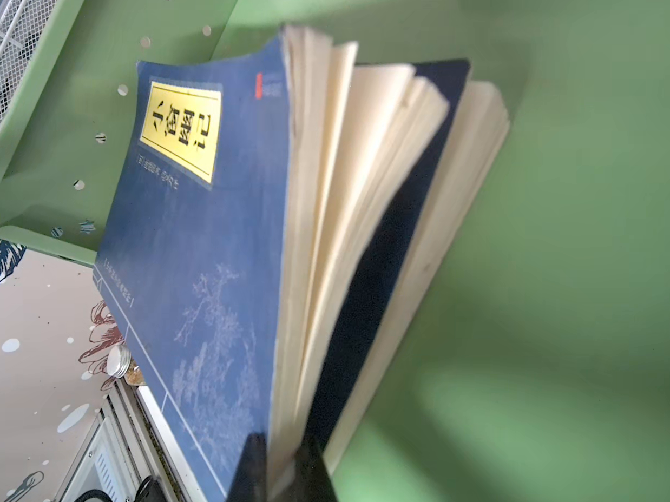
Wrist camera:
- What's the distance from the claw tips to the yellow label seen at (182, 131)? No need to be exact.
- 0.13 m
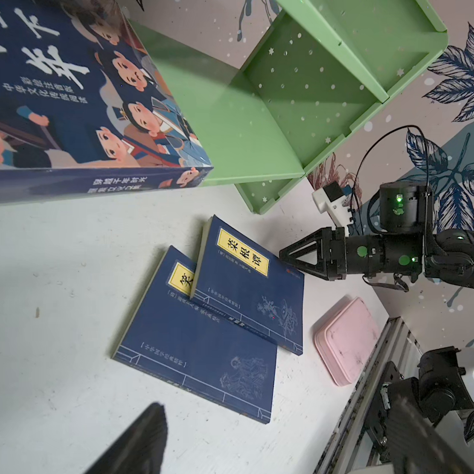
- What's the distance from the claw tips to the cartoon-cover book seen at (1, 97)? No need to be exact.
- 0.19 m
